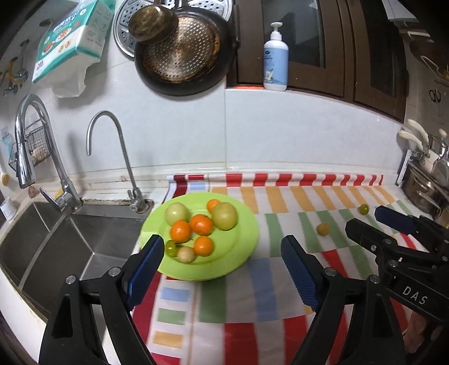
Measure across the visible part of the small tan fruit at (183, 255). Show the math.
True span: about 2.9 cm
Edges: (176, 255), (195, 255)
Span in the image = 195 - 176 = 19 px
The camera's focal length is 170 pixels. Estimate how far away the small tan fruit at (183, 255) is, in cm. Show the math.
Distance from the camera = focal length * true span / span in the image = 170 * 2.9 / 19 = 25.9 cm
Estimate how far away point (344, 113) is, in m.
0.35
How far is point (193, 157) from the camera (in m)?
0.44
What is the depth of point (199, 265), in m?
0.25
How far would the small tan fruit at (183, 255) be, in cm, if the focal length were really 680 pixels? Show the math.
Distance from the camera = focal length * true span / span in the image = 680 * 2.9 / 19 = 103.8 cm
